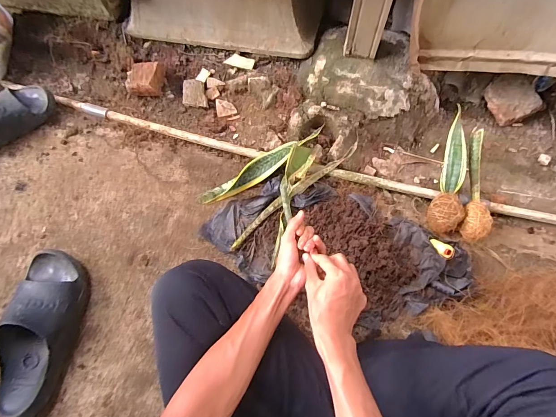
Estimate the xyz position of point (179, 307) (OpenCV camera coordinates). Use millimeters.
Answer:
(-143, 144, 463)

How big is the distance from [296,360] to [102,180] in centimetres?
61.6

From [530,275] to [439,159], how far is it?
0.33 meters

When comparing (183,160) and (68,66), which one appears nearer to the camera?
(183,160)

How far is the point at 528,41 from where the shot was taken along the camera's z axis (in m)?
0.65

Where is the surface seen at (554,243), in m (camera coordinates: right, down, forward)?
(0.632, 0.079, 0.709)

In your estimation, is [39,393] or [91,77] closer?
[39,393]

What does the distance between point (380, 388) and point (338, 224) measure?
1.075 feet

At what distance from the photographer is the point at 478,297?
0.65 meters

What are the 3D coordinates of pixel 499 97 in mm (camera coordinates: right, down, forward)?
(584, -293, 819)

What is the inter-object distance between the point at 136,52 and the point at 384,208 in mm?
796

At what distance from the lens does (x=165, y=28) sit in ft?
2.87

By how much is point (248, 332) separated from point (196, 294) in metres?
0.10

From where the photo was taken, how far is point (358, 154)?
30.47 inches

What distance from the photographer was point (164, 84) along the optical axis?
0.87 meters

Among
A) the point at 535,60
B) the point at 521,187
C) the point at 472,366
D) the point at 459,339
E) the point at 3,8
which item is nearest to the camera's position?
the point at 472,366

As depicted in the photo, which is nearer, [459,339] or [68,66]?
[459,339]

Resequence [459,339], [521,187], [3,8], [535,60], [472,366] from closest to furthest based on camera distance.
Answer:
[472,366], [459,339], [535,60], [521,187], [3,8]

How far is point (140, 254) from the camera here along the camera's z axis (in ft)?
2.35

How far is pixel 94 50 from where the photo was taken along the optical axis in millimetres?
910

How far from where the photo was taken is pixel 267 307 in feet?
1.56

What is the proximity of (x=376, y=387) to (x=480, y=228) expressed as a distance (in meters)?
0.40

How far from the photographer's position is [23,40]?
0.92 meters
